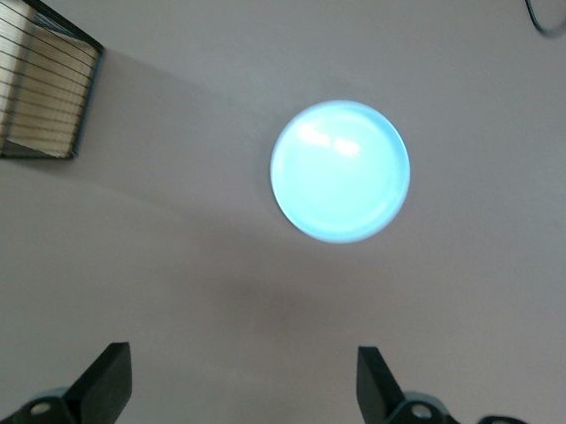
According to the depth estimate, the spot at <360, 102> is fifty-three centimetres from the camera.
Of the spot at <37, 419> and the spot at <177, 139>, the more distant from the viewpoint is the spot at <177, 139>.
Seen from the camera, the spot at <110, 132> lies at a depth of fifty-two centimetres.
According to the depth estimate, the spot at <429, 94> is fifty-three centimetres from the camera.
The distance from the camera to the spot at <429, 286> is fifty-six centimetres.
